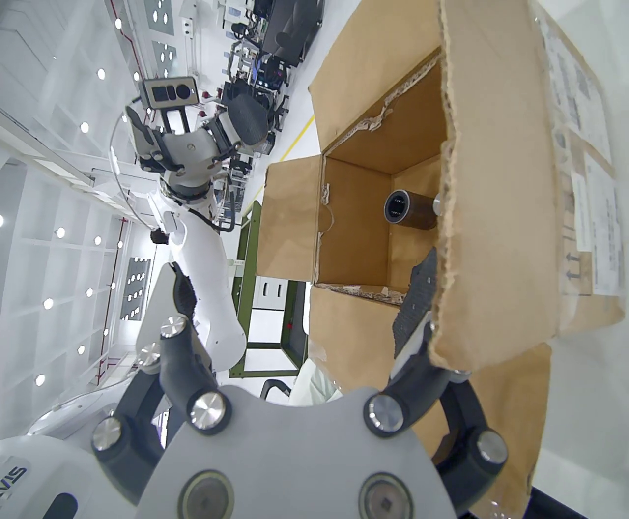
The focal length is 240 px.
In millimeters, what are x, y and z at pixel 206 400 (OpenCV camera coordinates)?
(-25, 38, 57)

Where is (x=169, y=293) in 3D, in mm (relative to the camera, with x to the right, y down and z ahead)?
(-56, 18, 96)

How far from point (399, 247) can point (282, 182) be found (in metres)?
0.251

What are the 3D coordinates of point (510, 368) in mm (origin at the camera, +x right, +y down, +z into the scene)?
(123, 70, 129)

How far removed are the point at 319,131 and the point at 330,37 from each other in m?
3.132

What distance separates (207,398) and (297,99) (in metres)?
4.128

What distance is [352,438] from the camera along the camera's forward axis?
0.174 ft

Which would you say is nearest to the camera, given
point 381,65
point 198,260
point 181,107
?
point 381,65

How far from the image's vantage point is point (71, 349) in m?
4.767

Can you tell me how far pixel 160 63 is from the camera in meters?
5.366

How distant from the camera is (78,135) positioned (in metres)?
4.036

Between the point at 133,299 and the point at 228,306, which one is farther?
the point at 133,299

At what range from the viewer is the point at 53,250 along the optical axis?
410.9cm

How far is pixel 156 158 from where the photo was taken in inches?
9.08

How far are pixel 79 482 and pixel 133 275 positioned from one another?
294.24 inches

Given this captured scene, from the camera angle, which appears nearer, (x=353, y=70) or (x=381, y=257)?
(x=353, y=70)

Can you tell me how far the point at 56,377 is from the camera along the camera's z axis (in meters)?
4.260

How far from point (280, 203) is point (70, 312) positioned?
666.0 cm

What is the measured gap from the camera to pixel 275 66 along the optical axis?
3.856m

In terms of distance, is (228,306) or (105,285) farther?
(105,285)

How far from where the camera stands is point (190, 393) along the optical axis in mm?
62

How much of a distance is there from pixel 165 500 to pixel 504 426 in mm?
180

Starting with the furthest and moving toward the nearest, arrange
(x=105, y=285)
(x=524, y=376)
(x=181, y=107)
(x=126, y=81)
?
(x=105, y=285), (x=126, y=81), (x=181, y=107), (x=524, y=376)
